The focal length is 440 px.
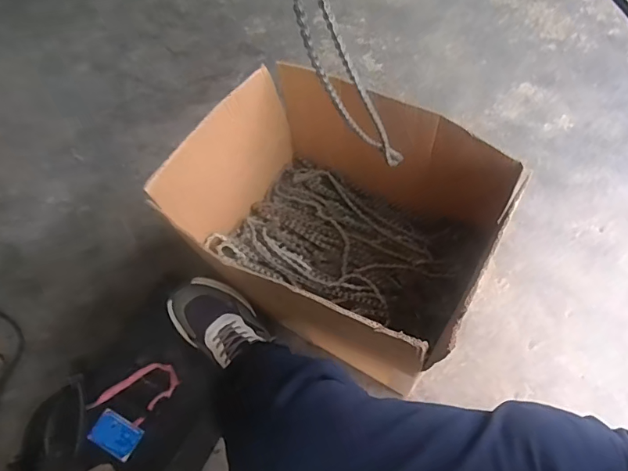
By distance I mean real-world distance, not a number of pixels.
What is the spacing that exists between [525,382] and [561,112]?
0.681 meters

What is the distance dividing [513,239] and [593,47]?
2.050 feet

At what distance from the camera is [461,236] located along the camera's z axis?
77.9cm

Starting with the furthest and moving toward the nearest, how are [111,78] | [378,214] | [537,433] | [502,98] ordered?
[111,78] > [502,98] > [378,214] > [537,433]

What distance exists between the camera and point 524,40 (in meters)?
1.184

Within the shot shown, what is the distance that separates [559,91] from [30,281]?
1352 mm

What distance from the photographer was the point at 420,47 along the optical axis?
1.221 metres

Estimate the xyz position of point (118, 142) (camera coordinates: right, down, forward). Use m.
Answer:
(-0.496, -0.237, 1.173)

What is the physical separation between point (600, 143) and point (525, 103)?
208mm

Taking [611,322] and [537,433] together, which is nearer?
[537,433]

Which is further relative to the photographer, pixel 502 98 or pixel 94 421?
pixel 502 98

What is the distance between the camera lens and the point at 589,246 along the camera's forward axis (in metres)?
0.906

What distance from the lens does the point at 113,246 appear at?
1059 mm

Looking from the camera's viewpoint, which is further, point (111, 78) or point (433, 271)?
point (111, 78)

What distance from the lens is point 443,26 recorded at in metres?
1.228

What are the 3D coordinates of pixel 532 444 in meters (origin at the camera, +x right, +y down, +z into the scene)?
(0.179, 0.171, 0.347)

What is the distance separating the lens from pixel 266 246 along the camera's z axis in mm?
825

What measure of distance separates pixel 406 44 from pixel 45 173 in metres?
1.013

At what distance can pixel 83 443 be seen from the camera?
721 millimetres

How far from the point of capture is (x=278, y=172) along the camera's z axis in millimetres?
908

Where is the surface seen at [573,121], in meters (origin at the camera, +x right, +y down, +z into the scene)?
(0.645, -0.282, 1.042)

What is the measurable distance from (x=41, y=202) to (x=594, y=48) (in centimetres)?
148.0

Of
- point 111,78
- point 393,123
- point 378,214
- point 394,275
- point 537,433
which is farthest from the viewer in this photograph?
point 111,78
